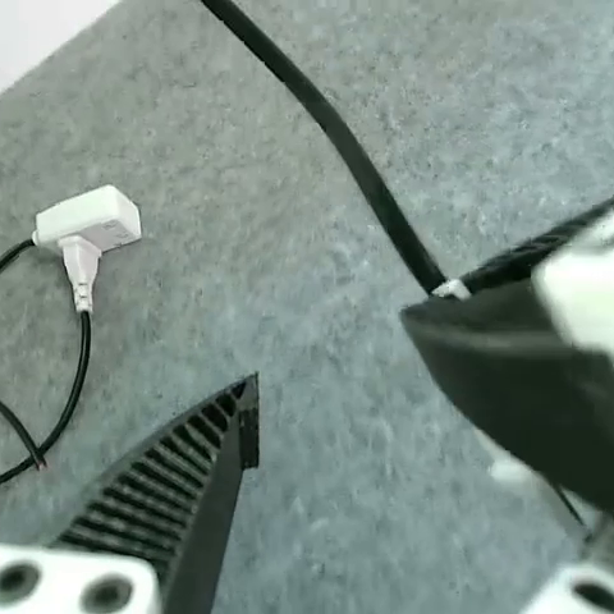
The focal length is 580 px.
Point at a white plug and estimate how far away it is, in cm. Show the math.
Position in the image: (87, 224)
Endpoints: (64, 262), (138, 216)
Size in the image = √((138 - 64)² + (262 - 216)²) = 87 px
True size ≈ 4.5 cm
Distance from the camera = focal length × true size / size in the image = 580 × 4.5 / 87 = 30.0 cm
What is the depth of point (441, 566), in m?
0.22
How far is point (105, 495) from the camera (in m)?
0.09
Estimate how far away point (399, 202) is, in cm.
28.3
